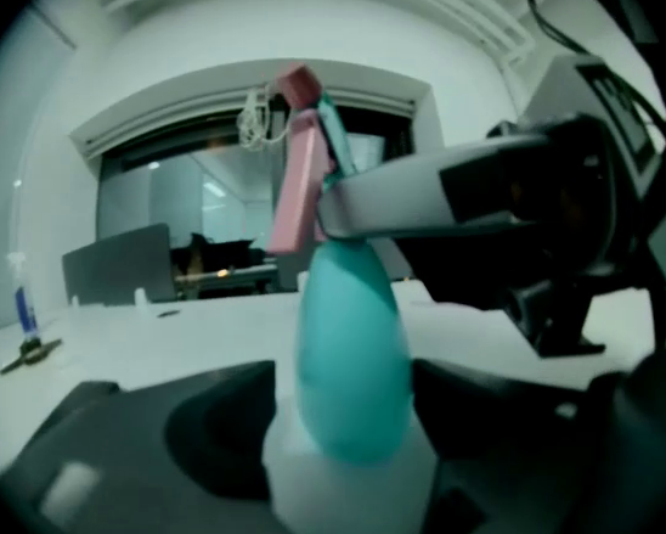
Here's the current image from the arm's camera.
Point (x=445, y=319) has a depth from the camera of 10 inches.
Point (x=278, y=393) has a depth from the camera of 6 inches.
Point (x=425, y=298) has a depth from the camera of 15 inches.
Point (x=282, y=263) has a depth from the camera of 20 inches.
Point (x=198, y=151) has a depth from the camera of 38 inches.
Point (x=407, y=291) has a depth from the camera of 17 inches.
